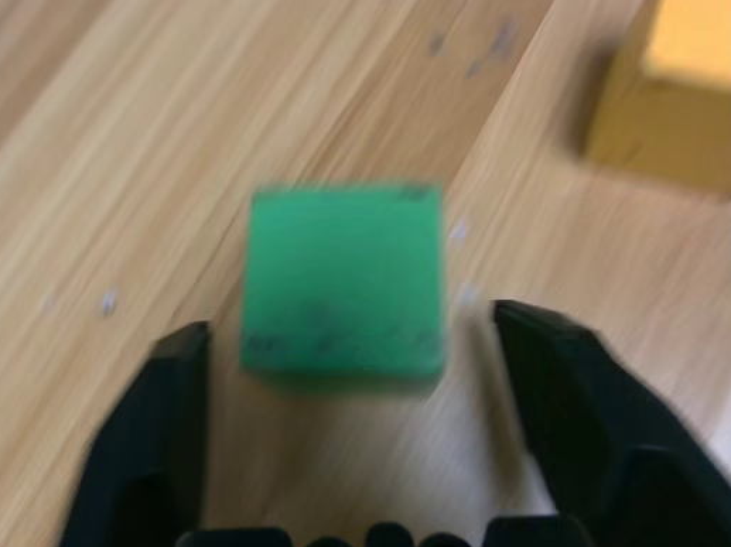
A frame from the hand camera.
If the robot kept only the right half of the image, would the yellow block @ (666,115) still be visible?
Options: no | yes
yes

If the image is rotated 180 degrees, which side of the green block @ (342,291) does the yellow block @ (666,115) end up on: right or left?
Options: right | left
left

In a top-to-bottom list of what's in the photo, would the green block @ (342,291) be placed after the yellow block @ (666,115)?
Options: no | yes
yes

